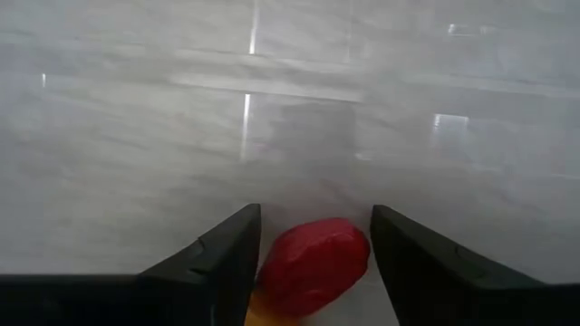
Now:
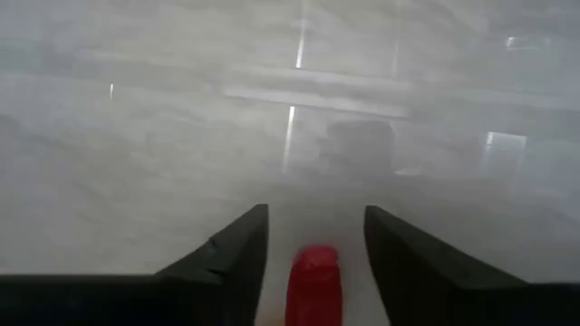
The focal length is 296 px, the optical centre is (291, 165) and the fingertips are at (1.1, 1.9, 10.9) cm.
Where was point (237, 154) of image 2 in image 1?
[190, 144]
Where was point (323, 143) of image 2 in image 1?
[282, 130]
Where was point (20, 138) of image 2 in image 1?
out of view
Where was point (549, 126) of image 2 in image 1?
[492, 105]
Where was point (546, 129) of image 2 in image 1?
[489, 109]
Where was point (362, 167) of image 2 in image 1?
[319, 157]
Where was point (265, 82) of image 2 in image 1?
[215, 69]
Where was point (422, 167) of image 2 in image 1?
[377, 152]
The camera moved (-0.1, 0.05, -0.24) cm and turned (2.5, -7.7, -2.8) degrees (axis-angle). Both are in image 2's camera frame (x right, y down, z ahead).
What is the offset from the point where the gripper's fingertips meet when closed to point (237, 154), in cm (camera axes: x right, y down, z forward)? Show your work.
Same point in image 1: (190, 144)
Lens distortion: small
Corrected for the turn = (190, 144) rotated by (-2.5, 7.7, 2.8) degrees = (234, 154)
Disparity in x = 234 - 237 = -3 px, too small to triangulate
Depth ≈ 13.5 cm
Right of the camera = (x - centre x) × depth / focal length = (237 - 291) × 13.5 / 296 = -2.5 cm
Down from the camera = (y - centre y) × depth / focal length = (154 - 165) × 13.5 / 296 = -0.5 cm
From the fingertips = (right, down, depth) - fingertips = (-2.5, -0.5, 13.5) - (1.1, 1.9, 10.9) = (-3.6, -2.4, 2.6) cm
Would the fingertips close on that exact spot? no
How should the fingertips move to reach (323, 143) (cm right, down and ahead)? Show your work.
Same point in image 1: (282, 130)
Lens distortion: small
Corrected for the turn = (282, 130) rotated by (-2.5, 7.7, 2.8) degrees = (323, 143)
Disparity in x = 323 - 323 = 0 px, too small to triangulate
Depth ≈ 12.8 cm
Right of the camera = (x - centre x) × depth / focal length = (323 - 291) × 12.8 / 296 = 1.4 cm
Down from the camera = (y - centre y) × depth / focal length = (143 - 165) × 12.8 / 296 = -1.0 cm
From the fingertips = (right, down, depth) - fingertips = (1.4, -1.0, 12.8) - (1.1, 1.9, 10.9) = (0.3, -2.9, 1.9) cm
Would the fingertips close on that exact spot? no
